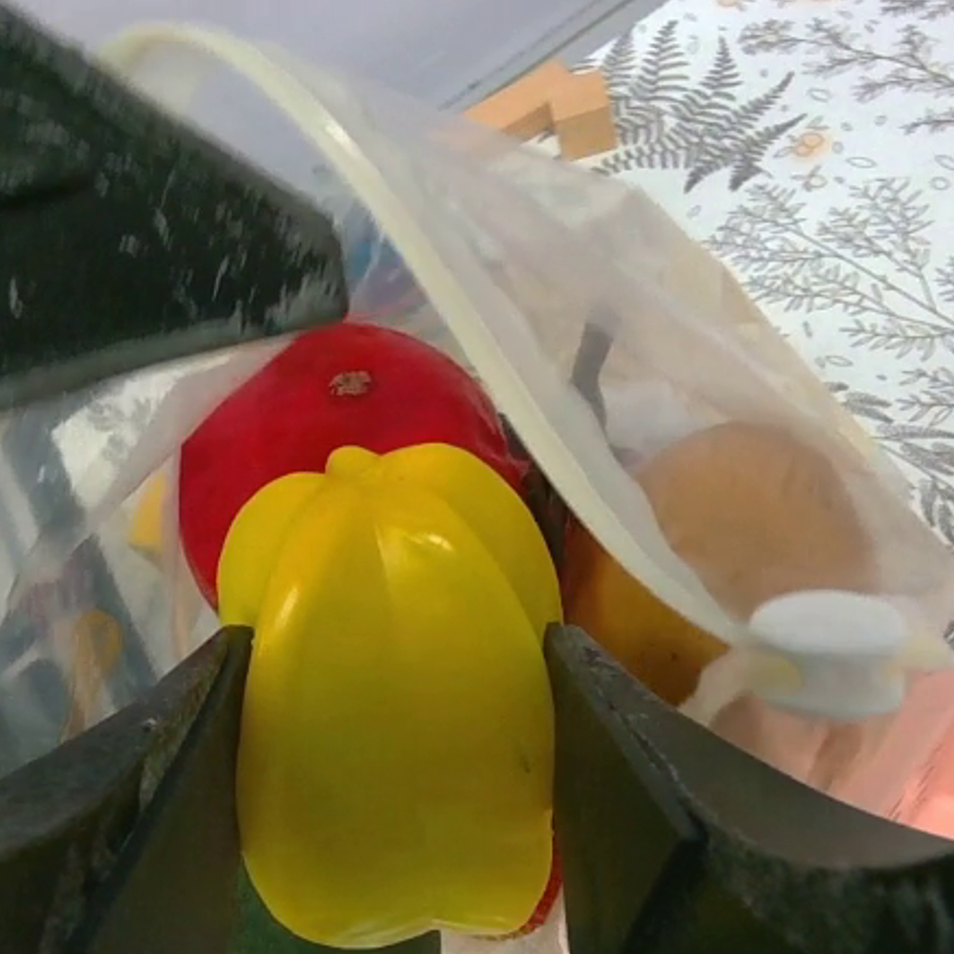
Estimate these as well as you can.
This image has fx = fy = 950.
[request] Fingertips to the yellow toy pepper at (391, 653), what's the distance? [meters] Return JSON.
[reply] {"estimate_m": 0.03}
